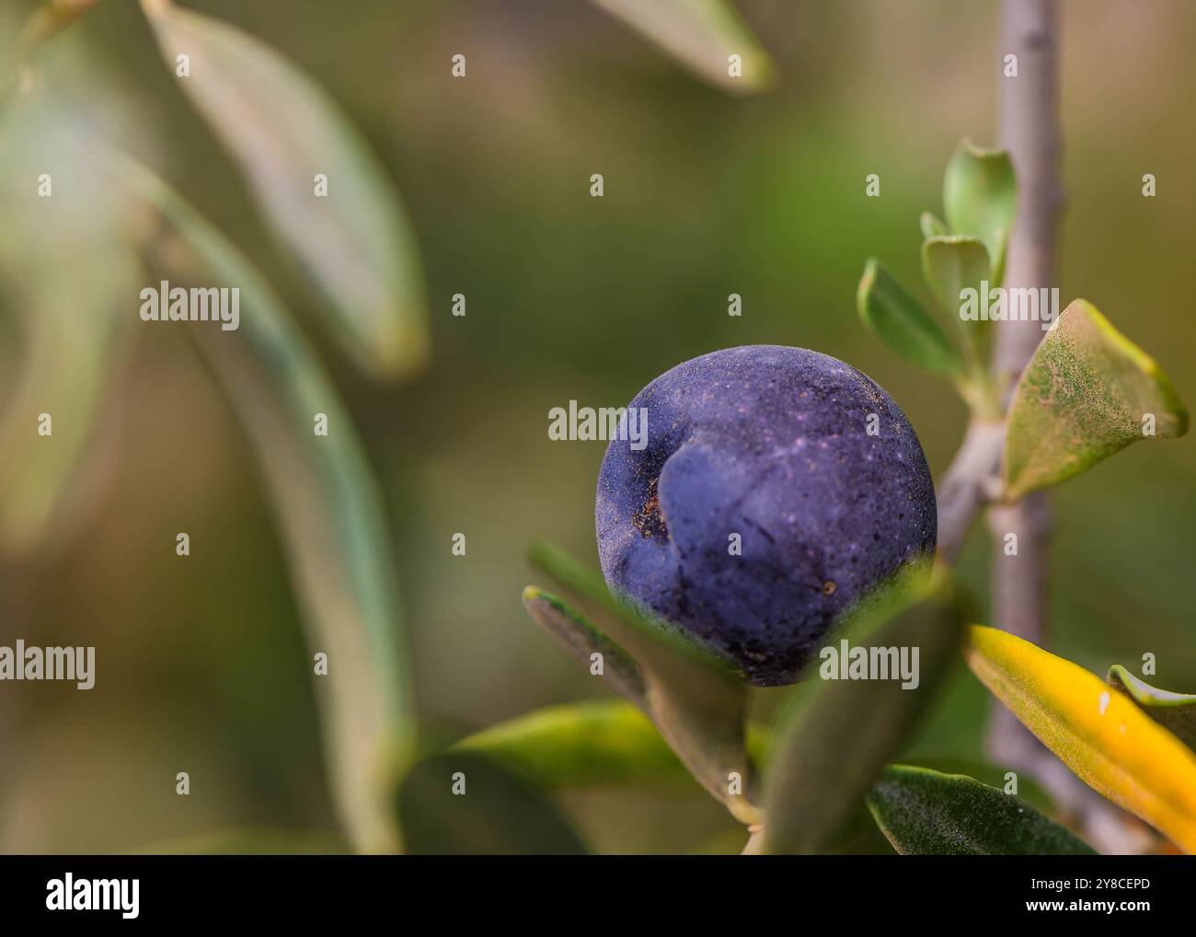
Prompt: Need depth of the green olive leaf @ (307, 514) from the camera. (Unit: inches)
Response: Approx. 3.7 in

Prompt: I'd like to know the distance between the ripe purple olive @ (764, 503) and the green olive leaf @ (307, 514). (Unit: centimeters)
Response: Approx. 3.4 cm

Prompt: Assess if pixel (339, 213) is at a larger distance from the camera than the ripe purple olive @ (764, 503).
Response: Yes

